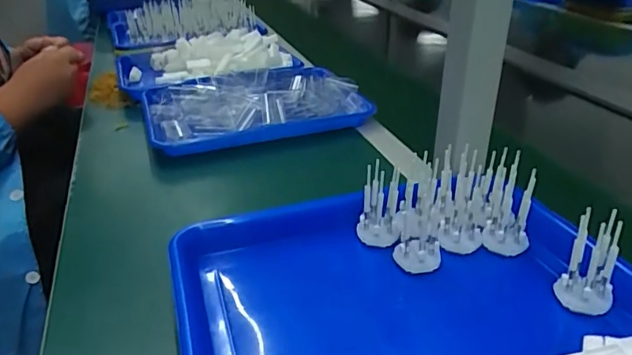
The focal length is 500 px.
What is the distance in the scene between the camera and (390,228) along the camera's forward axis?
1.498 feet

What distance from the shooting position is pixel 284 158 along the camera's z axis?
0.712 m

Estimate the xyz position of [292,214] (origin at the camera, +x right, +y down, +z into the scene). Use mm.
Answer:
(-22, 34, 468)

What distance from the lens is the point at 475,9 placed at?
1.489 ft

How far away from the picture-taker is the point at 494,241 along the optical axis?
17.41 inches

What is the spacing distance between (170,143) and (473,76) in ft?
1.364

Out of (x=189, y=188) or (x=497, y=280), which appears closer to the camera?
(x=497, y=280)

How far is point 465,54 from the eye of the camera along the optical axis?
494mm

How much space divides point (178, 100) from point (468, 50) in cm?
49.1

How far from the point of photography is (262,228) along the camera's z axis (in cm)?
45.8

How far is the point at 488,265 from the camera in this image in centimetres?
43.5

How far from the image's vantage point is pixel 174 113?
80.9 centimetres

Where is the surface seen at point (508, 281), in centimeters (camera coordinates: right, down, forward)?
(15.9, 8.6, 41.5)

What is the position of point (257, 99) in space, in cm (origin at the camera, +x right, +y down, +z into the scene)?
(-9.4, -12.6, 81.8)

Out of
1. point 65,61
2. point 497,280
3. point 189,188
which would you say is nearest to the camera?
point 497,280

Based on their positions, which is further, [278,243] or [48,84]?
[48,84]

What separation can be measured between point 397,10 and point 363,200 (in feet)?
5.610

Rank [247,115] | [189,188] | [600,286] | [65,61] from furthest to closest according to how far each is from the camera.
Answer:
[65,61] > [247,115] > [189,188] > [600,286]

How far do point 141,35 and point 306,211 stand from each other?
87.9cm

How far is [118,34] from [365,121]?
0.778 metres

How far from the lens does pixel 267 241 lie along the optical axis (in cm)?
46.2

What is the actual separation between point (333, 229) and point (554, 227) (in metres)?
0.196
